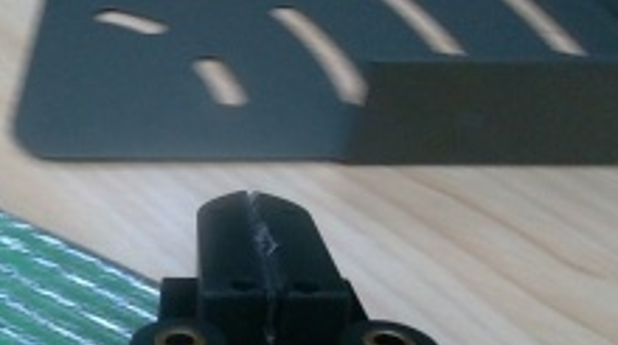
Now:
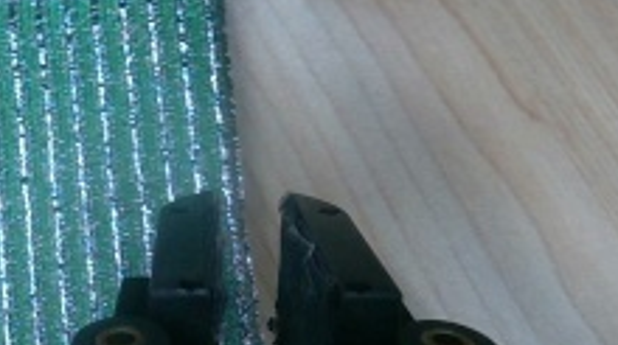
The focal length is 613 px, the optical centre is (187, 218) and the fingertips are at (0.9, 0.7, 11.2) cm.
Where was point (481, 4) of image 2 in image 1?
[498, 198]
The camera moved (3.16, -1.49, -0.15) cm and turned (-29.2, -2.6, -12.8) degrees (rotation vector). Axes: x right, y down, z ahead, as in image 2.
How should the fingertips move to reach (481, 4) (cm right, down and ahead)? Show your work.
In image 1: (498, 198)
Lens distortion: small
With the camera's turn undone = (498, 198) rotated by (29.2, 2.6, 12.8) degrees = (613, -61)
Shift in x = 613 - 481 = 132 px
Pixels from centre = 613 - 187 = 426 px
Depth = (focal length * move right - pixels from centre * move ahead) / shift = (613 * 3.16 - 426 * (-0.15)) / 132 = (1937.08 - (-63.9)) / 132 = 2000.98 / 132 = 15.2 cm
Right of the camera = (x - centre x) * depth / focal length = (481 - 187) * 15.2 / 613 = 7.3 cm
Down from the camera = (y - centre y) * depth / focal length = (4 - 218) * 15.2 / 613 = -5.3 cm
From the fingertips = (right, down, depth) - fingertips = (7.3, -5.3, 15.2) - (0.9, 0.7, 11.2) = (6.4, -6.0, 4.0) cm
Between the fingers? no
